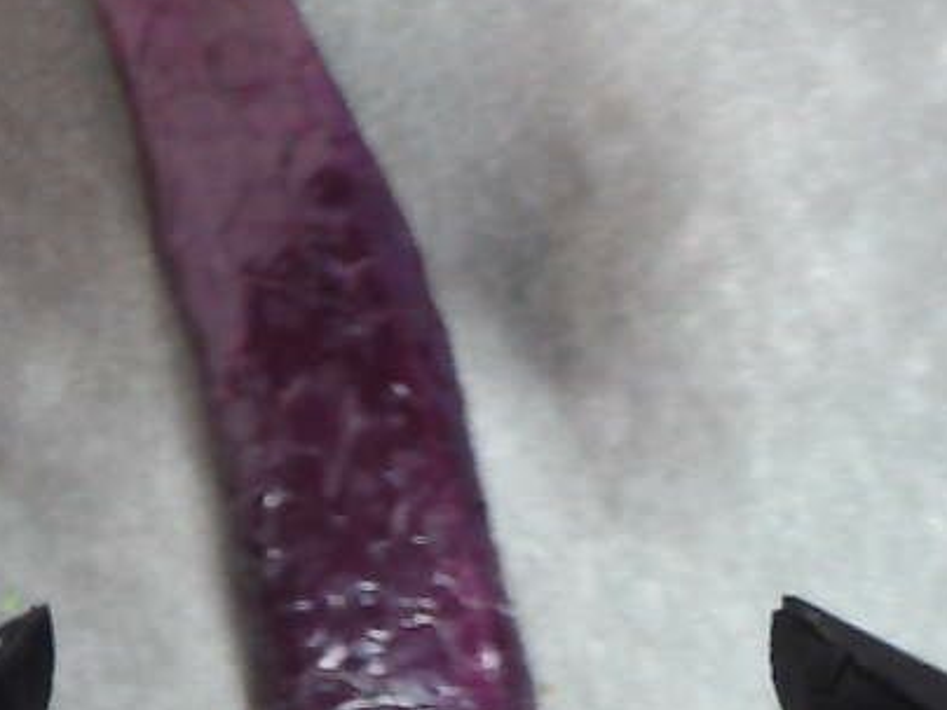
Prompt: Give the up/down error between the gripper's forward axis and the eggplant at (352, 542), measured in the wrist camera view. I need it in centimeters. Return JSON. Use signs: + is down.
Response: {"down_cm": -0.7}

Prompt: Exercise: find the lateral displacement from the fingertips to the eggplant. I need it in centimeters. Return JSON. Positive means right.
Response: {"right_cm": -0.8}

Prompt: How far ahead of the fingertips, in the direction they point, is the eggplant? I need it in centimeters. Return JSON.
Response: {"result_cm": 1.2}

